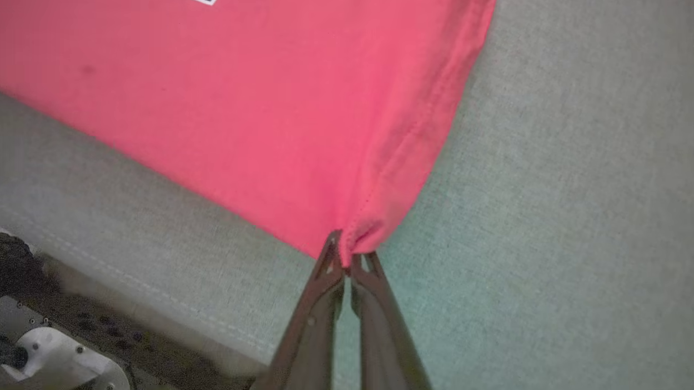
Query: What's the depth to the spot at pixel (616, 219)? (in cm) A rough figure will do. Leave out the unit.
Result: 16
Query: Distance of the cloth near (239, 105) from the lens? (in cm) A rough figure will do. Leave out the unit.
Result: 16
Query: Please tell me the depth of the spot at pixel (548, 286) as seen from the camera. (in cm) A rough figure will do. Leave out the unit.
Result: 15
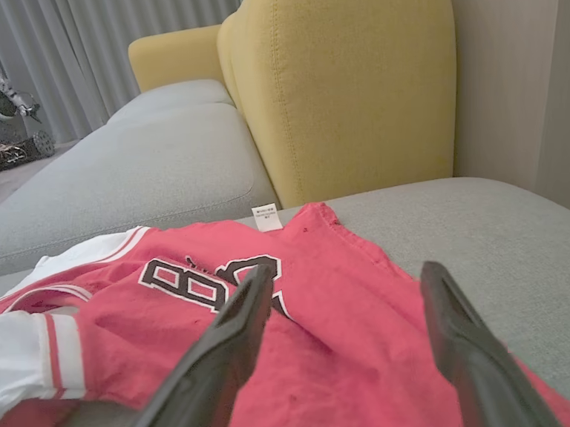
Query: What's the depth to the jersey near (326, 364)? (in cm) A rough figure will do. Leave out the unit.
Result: 21
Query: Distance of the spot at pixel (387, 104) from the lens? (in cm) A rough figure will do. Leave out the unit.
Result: 55
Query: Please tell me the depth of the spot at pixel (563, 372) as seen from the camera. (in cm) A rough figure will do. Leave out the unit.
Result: 18
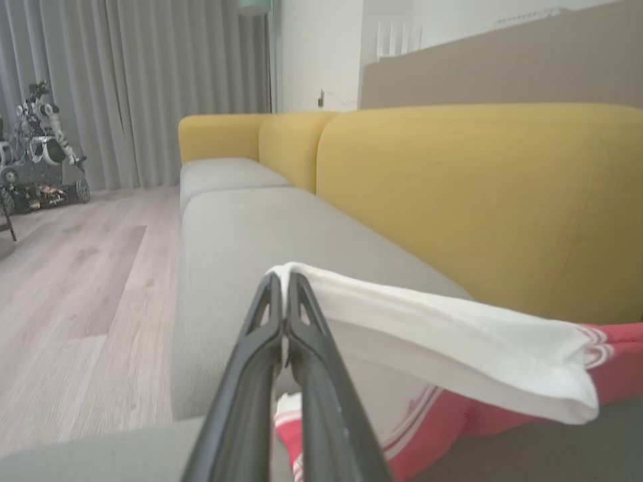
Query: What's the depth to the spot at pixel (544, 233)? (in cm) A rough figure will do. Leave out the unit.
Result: 57
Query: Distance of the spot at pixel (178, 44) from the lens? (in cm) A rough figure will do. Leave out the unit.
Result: 293
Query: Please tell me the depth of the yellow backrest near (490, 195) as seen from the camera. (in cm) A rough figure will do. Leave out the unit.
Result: 66
